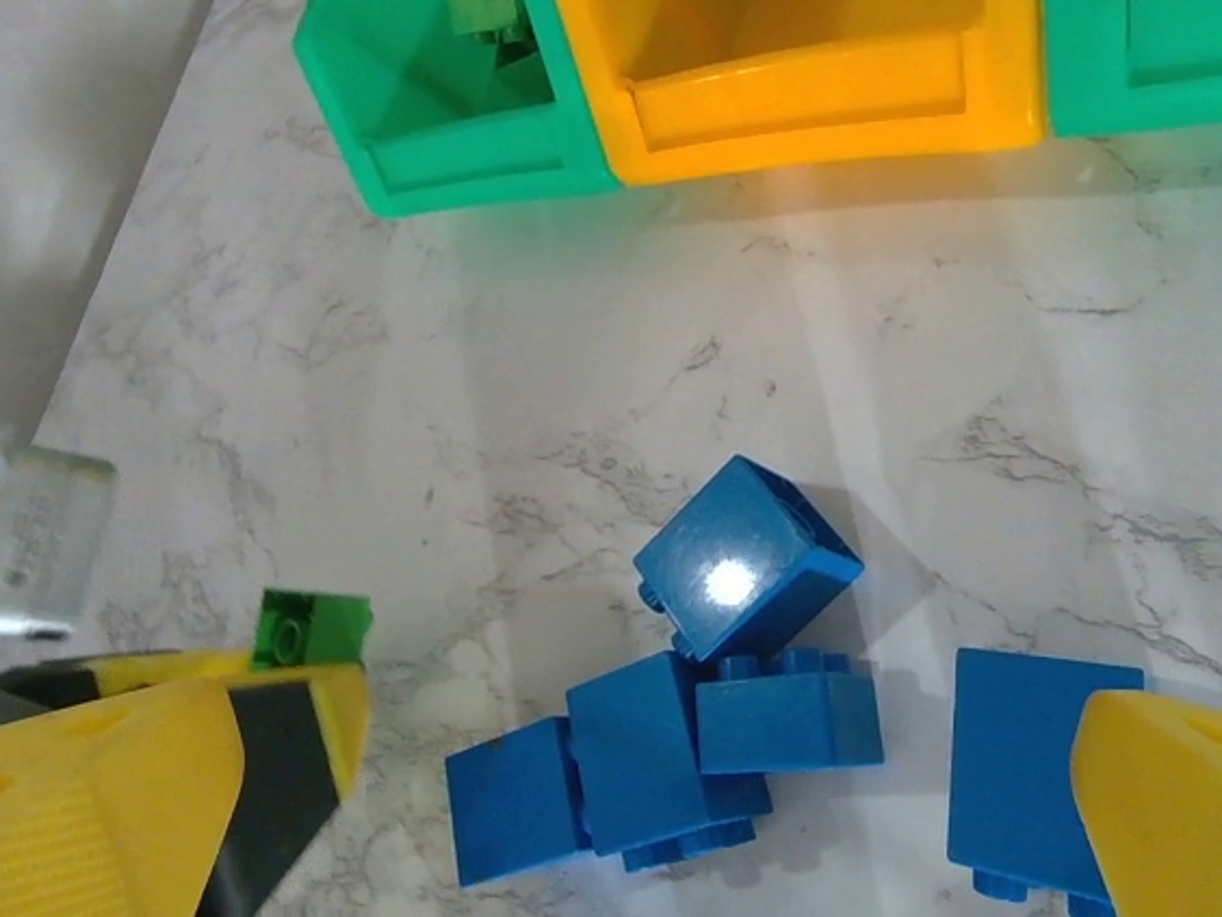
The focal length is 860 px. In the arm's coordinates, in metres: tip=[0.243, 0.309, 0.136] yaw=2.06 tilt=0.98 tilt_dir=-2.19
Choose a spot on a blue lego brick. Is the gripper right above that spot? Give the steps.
Blue lego brick: at (746, 564)
Where the gripper would land: (967, 750)
Error right in the picture ≈ -0.035 m
Error up in the picture ≈ 0.039 m
Picture right, in the arm's axes = (cos(yaw), sin(yaw)) = (cos(2.06), sin(2.06)) = (-0.470, 0.883)
Picture up, in the arm's axes = (-sin(yaw), cos(yaw)) = (-0.883, -0.470)
Move = error right × picture right + error up × picture up = -0.035 × (-0.470, 0.883) + 0.039 × (-0.883, -0.470) = (-0.018, -0.049) m
Goal = tip + move = (0.243, 0.309) + (-0.018, -0.049) = (0.225, 0.260) m
Distance to move = √((-0.018)² + (-0.049)²) = 0.052 m
Lined up (within 0.02 m)? 0.052 ≥ 0.02, so no
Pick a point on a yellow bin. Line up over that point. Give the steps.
Yellow bin: at (761, 22)
Where the gripper would land: (967, 750)
Error right in the picture ≈ -0.031 m
Error up in the picture ≈ 0.222 m
Picture right, in the arm's axes = (cos(yaw), sin(yaw)) = (cos(2.06), sin(2.06)) = (-0.470, 0.883)
Picture up, in the arm's axes = (-sin(yaw), cos(yaw)) = (-0.883, -0.470)
Move = error right × picture right + error up × picture up = -0.031 × (-0.470, 0.883) + 0.222 × (-0.883, -0.470) = (-0.181, -0.132) m
Goal = tip + move = (0.243, 0.309) + (-0.181, -0.132) = (0.062, 0.177) m
Distance to move = √((-0.181)² + (-0.132)²) = 0.224 m
Already lined up (within 0.02 m)? 0.224 ≥ 0.02, so no
